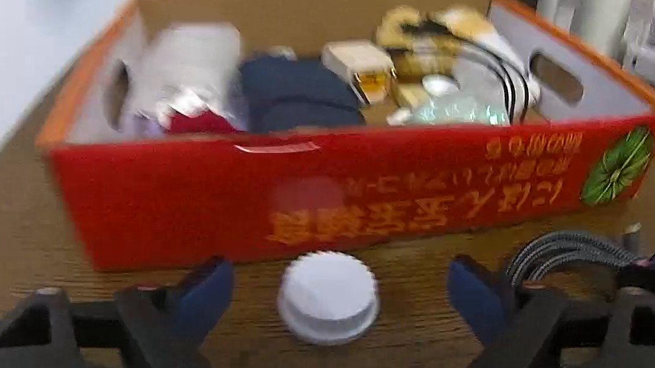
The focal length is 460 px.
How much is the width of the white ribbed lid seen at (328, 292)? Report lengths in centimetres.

3.9

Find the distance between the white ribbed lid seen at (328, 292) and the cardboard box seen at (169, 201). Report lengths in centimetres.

7.1

